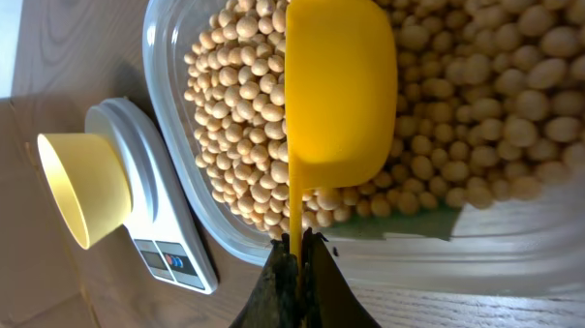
In this image, is the scoop at <342, 55> less than 10 centimeters from the tips of the fingers? Write 1 for yes and 0 for no.
1
Lateral offset direction of the scale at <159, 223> relative to the TCP: left or right? Answer in a sentence.
To bring the tool in line with the scale, nudge it left.
How far forward along the tool axis does the scale sit relative to the gripper's fingertips in cm? Answer in a sentence.
The fingertips would come level with the scale after a forward move of 19.0 centimeters.
